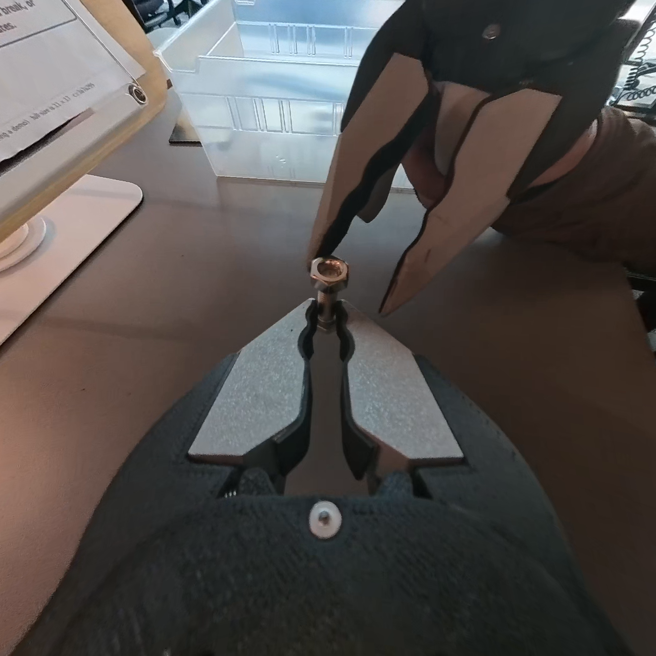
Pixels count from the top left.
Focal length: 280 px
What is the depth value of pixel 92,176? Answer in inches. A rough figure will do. About 12 inches.
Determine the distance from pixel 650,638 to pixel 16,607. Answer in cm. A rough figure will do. approx 29 centimetres
